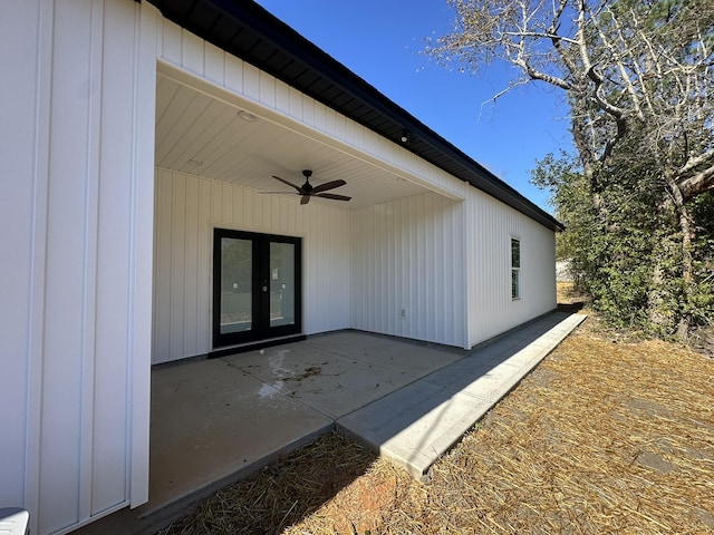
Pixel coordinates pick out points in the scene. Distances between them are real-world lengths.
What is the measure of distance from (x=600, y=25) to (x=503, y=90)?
179cm

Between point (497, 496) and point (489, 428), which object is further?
point (489, 428)

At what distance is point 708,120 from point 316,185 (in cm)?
609

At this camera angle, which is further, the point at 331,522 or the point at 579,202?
the point at 579,202

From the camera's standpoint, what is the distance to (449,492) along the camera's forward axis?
180 centimetres

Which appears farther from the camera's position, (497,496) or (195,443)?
(195,443)

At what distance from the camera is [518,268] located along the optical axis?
22.7 feet

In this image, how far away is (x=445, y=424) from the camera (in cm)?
246

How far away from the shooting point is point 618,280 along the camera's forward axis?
5.91 m

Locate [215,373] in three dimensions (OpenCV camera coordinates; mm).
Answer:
(-1768, 1335, 3691)

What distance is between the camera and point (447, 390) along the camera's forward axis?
3178 millimetres

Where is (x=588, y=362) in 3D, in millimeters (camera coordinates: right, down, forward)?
(3361, 1385, 4277)

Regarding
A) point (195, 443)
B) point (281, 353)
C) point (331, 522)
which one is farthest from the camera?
point (281, 353)

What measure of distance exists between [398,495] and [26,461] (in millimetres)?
1789

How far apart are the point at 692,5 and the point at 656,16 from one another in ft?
1.60

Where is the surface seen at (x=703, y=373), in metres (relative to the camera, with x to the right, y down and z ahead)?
(4.46, 1.37, 3.80)

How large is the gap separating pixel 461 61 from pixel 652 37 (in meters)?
2.84

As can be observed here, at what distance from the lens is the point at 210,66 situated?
194 cm

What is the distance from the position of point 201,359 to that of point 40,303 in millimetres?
3362

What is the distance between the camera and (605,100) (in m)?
5.59

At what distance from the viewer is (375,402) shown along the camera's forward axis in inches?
112

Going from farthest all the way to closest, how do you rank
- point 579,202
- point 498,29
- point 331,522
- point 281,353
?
1. point 579,202
2. point 498,29
3. point 281,353
4. point 331,522

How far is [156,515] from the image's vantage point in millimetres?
1550
